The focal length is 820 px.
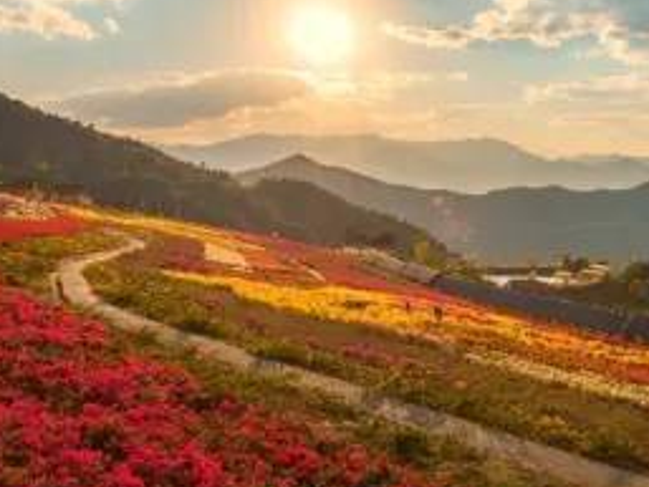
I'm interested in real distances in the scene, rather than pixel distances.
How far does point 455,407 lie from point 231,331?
1258cm

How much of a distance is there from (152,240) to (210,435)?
60.9 m

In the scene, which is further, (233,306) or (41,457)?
(233,306)

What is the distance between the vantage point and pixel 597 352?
154 feet

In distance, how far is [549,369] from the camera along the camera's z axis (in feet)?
126

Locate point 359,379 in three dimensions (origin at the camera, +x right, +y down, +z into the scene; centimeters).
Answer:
(146, 537, 3176)

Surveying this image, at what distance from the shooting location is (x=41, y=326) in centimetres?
3079

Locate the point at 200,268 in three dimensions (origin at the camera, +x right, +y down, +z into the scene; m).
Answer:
(-8.82, 2.15, 63.74)

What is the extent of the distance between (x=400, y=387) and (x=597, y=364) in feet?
51.9

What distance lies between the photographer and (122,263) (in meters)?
58.8

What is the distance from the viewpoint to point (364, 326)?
45.6 m

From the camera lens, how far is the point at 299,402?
27171 mm

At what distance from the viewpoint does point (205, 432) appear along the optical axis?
22.4 m

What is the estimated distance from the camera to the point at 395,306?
54.9 metres

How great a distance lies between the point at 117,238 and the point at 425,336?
135 ft

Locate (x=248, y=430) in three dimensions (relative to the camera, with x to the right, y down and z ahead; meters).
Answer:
(-2.00, 5.20, 22.77)

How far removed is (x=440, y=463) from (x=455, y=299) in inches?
2066

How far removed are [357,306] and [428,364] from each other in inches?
691

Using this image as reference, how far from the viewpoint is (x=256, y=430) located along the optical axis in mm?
22975
